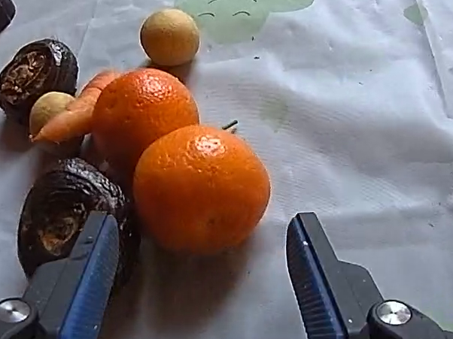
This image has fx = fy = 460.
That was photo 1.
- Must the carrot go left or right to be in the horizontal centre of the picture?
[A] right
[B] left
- A
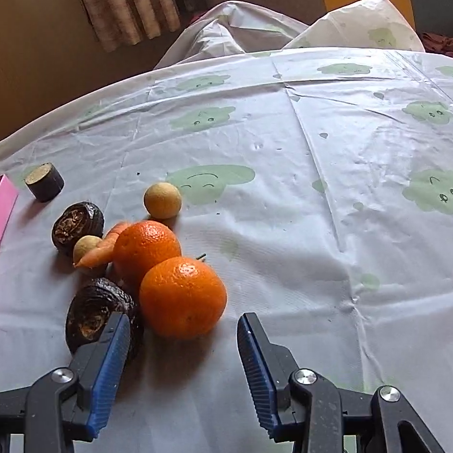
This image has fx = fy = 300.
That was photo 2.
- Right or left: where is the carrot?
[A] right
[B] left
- B
